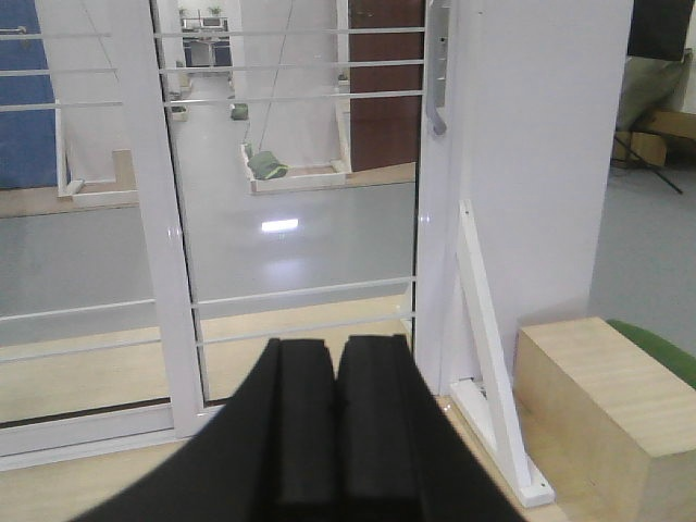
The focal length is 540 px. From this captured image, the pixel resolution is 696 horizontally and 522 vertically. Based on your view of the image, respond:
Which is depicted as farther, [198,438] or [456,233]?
[456,233]

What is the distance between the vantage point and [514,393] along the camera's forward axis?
1491 millimetres

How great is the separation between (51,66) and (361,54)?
2.055ft

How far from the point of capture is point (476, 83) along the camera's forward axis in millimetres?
1251

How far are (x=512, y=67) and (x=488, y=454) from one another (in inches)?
35.83

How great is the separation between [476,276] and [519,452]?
39.4 cm

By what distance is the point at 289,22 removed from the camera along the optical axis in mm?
1117

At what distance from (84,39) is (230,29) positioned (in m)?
0.28

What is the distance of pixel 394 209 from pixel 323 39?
42.5cm

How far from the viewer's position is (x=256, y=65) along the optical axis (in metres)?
1.13

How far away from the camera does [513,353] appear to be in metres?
1.50

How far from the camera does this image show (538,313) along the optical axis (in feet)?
4.86

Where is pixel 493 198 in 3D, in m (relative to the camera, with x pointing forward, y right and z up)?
(1.338, 0.391, 0.099)

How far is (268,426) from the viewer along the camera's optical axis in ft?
0.27

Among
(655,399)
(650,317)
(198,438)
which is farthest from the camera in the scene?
(650,317)

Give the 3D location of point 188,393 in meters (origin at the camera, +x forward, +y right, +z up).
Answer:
(1.344, -0.366, -0.385)

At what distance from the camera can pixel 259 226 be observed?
1256 millimetres

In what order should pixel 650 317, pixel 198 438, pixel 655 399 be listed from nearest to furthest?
pixel 198 438 → pixel 655 399 → pixel 650 317

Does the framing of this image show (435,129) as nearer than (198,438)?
No

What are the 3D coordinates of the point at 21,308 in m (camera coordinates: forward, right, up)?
(1.222, -0.709, -0.158)

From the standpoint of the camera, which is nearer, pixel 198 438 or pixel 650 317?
pixel 198 438

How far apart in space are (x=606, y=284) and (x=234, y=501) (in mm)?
2315

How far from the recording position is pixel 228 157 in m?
1.19
